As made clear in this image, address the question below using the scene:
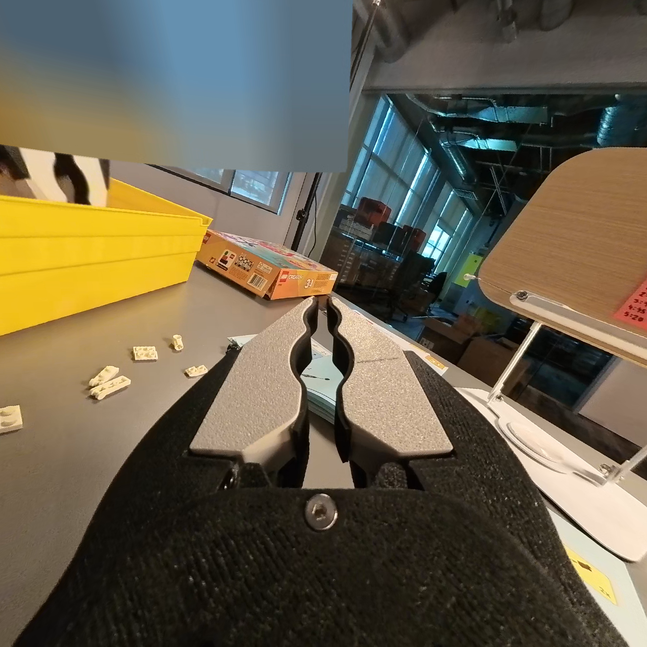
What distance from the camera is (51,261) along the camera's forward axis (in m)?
0.199

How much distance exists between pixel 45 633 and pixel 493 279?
0.455 m

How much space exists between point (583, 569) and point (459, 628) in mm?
275

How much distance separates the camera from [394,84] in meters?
2.916

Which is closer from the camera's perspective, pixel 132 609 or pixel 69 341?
pixel 132 609

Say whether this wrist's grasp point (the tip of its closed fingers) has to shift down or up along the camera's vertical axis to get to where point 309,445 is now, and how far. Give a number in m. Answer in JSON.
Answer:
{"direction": "down", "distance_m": 0.109}

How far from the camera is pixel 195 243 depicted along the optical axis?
384 mm

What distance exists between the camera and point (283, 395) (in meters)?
0.079

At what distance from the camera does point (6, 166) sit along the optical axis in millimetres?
211

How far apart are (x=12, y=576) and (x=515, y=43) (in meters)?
3.612

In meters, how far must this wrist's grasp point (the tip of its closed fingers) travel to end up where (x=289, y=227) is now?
3.850

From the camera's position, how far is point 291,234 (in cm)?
371.0

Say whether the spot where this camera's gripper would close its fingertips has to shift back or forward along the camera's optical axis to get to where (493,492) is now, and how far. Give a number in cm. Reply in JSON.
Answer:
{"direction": "back", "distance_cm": 9.7}

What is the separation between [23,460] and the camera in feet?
0.439

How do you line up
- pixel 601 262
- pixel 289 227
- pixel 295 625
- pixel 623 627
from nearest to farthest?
pixel 295 625, pixel 623 627, pixel 601 262, pixel 289 227

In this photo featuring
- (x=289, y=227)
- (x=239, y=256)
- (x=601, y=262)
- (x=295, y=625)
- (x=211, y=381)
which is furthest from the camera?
(x=289, y=227)

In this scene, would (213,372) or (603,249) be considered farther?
(603,249)

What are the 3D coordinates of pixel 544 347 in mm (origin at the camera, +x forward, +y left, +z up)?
(3395, -2758, -301)

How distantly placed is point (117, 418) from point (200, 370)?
7.2 cm

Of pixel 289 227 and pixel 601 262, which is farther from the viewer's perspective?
pixel 289 227

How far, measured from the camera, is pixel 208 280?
462mm

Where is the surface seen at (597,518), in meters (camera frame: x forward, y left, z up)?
(0.257, -0.260, -0.185)

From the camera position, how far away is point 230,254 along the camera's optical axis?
488 millimetres

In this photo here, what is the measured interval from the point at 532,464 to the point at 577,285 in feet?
0.701

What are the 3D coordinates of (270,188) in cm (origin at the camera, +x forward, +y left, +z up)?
(340.0, 66.5, 169.1)

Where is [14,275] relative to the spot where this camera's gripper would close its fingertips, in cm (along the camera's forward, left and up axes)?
(2.6, 20.4, 1.8)
